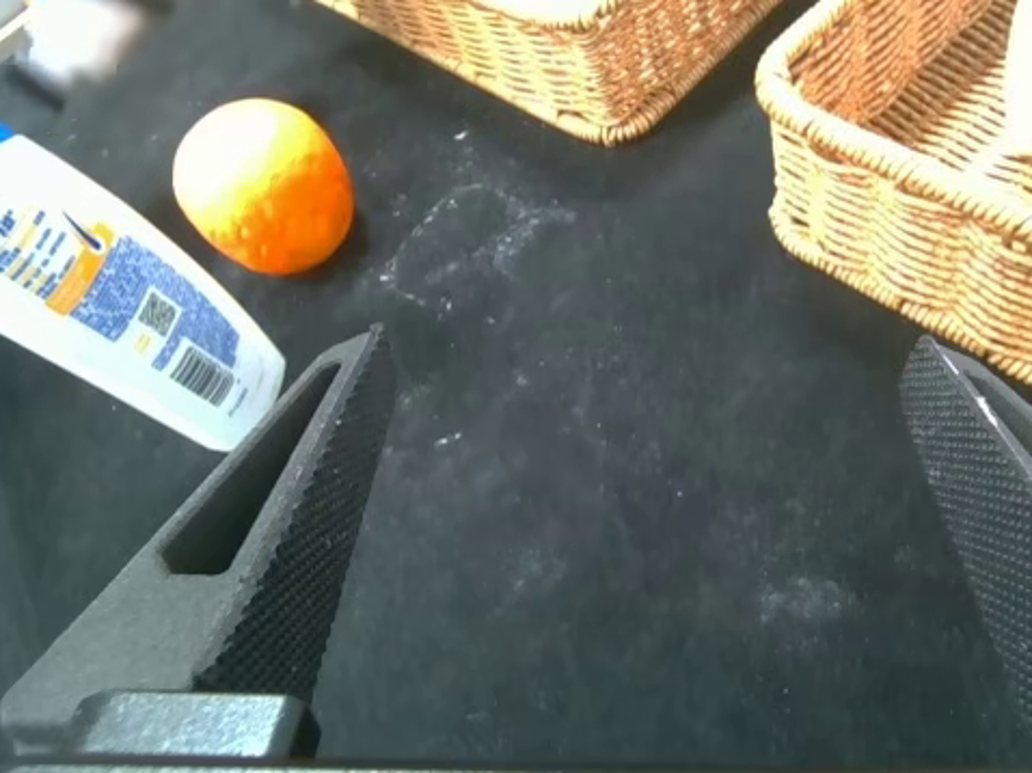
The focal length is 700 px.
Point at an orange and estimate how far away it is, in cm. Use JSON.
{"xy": [266, 186], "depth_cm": 30.0}
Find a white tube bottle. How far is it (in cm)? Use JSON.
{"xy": [93, 288], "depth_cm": 23.4}
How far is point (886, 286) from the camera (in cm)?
24.2
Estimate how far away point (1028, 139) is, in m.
0.239
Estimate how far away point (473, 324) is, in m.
0.299
